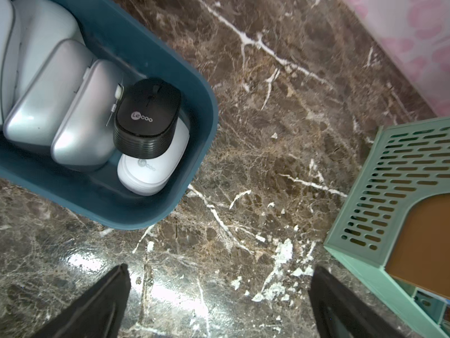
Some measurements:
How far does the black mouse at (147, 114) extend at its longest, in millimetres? 98 mm.
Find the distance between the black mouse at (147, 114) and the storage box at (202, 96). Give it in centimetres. 6.4 cm.
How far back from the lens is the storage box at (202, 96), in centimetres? 21.6 cm.
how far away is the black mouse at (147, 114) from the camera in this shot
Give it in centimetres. 19.4 cm.
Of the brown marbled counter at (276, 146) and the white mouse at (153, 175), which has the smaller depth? The white mouse.
